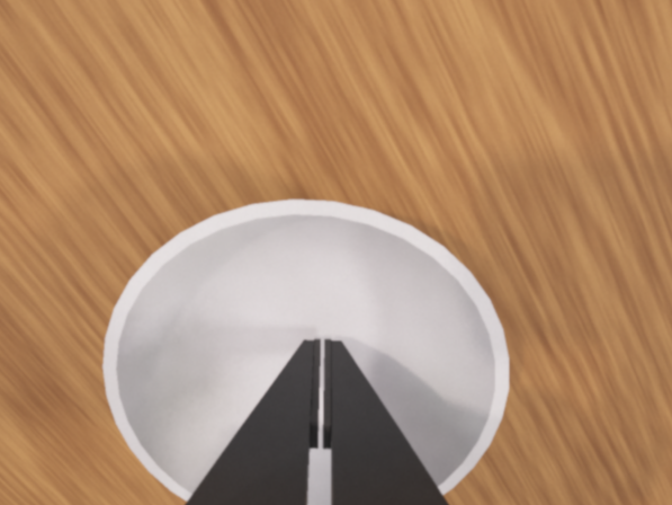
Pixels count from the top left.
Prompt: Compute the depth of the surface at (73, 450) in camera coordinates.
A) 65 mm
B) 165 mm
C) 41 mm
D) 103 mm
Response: B

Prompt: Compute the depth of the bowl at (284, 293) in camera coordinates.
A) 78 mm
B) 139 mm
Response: B

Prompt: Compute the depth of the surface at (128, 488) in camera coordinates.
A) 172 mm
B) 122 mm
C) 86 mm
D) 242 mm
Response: A

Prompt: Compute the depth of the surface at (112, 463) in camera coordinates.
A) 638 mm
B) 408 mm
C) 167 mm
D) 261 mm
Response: C

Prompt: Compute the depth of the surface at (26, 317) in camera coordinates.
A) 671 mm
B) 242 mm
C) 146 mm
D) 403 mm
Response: C

